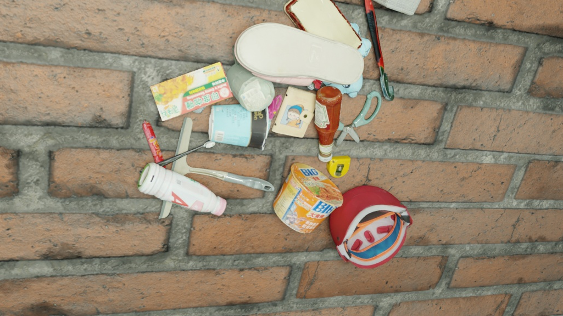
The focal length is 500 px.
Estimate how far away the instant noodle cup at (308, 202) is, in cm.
122.0
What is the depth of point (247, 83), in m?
1.023
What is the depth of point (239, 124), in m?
1.051
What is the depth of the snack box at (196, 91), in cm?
105.2
